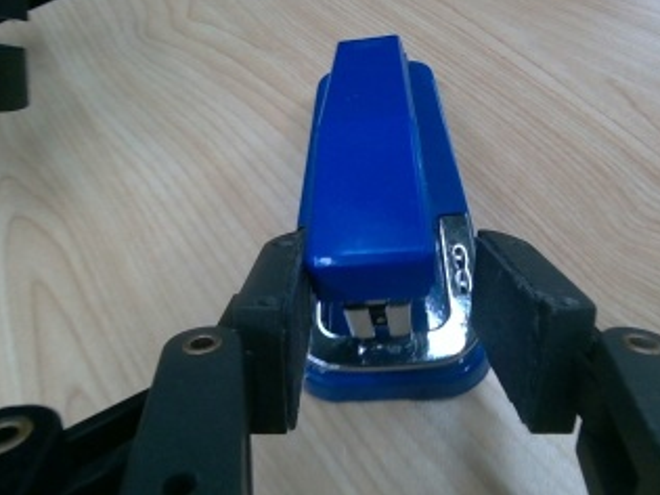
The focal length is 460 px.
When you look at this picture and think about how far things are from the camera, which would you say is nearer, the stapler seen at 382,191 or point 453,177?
The stapler seen at 382,191 is closer to the camera.

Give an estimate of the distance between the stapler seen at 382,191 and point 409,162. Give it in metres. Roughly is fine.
It's about 0.01 meters.

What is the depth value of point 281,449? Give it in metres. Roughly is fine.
Its depth is about 0.12 meters.

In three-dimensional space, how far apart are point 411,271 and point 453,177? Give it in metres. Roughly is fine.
They're about 0.08 meters apart.

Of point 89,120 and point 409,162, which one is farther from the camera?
Point 89,120.

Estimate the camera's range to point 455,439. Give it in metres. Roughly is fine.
Approximately 0.12 meters.

